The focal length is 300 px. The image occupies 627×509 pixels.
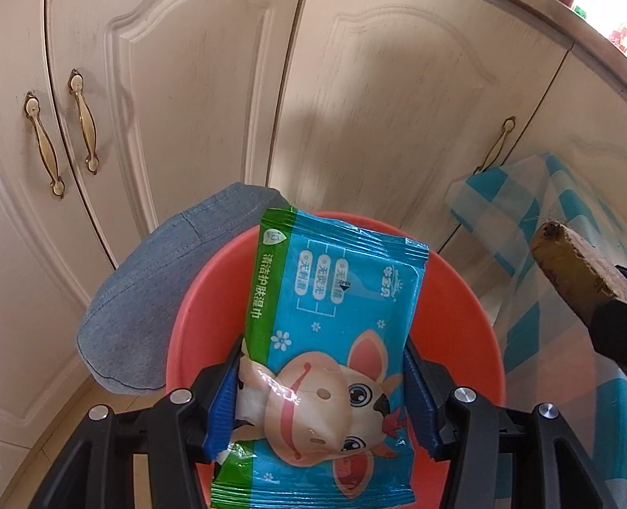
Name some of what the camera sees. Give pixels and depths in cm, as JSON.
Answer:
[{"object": "red basin", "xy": [453, 304], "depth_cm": 20.6}]

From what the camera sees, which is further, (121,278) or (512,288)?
(512,288)

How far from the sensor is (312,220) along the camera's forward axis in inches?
4.70

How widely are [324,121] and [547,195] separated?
1.312ft

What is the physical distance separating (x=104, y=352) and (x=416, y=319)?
255 millimetres

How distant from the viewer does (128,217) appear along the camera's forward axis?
370 mm

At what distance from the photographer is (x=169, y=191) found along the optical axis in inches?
16.75

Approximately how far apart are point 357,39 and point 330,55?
60 mm

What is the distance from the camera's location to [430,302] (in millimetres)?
222

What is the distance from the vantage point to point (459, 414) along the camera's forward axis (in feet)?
0.216

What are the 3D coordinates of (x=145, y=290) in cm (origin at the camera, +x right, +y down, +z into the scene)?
(-12.4, 2.6, 19.4)

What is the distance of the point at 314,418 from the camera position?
9.2 centimetres

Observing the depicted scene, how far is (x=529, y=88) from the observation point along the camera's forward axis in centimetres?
29.3

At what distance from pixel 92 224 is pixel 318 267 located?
0.357 m

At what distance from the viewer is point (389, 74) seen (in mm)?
401

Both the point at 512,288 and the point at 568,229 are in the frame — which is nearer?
the point at 568,229

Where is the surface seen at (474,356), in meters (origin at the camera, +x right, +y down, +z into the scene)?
(0.117, 0.074, 0.186)

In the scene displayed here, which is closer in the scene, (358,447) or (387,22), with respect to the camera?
(358,447)
